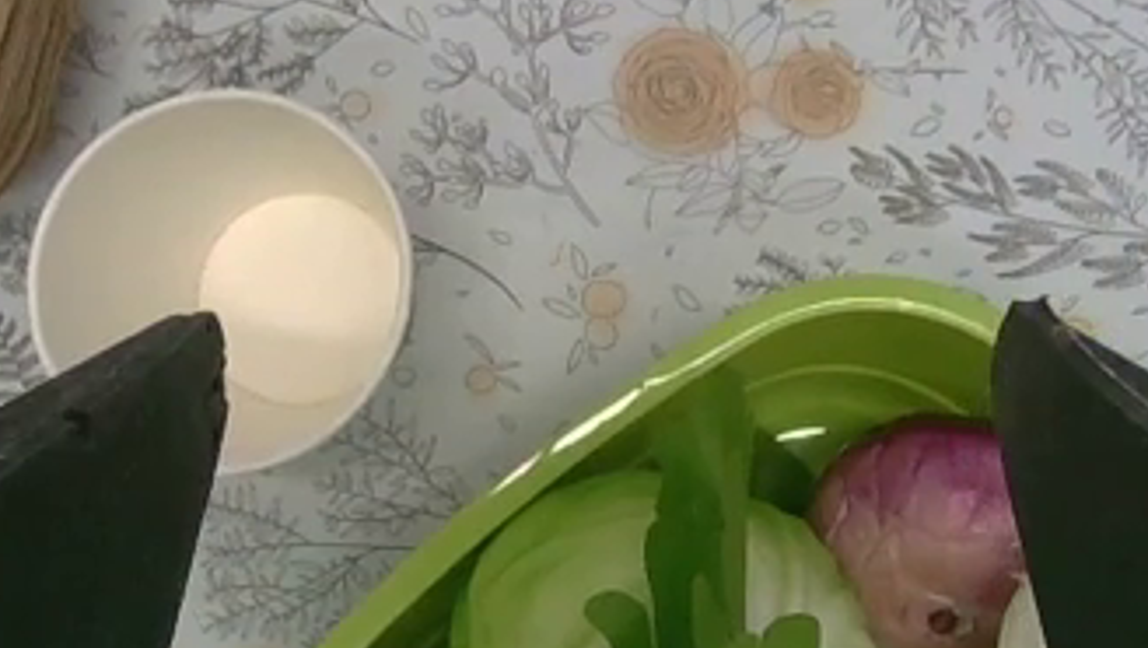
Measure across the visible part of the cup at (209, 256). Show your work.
Real size ≈ 9.8 cm
Endpoints: (64, 172), (391, 362)
Size in pixels = sqrt((391 - 64)^2 + (362 - 172)^2) = 378 px
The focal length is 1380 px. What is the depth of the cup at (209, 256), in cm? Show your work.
Distance = focal length * real size / size in pixels = 1380 * 9.8 / 378 = 35.8 cm
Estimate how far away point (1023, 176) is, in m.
0.411
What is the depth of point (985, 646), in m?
0.333
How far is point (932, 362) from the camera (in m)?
0.342
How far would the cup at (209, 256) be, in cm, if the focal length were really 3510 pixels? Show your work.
Distance = focal length * real size / size in pixels = 3510 * 9.8 / 378 = 91.0 cm
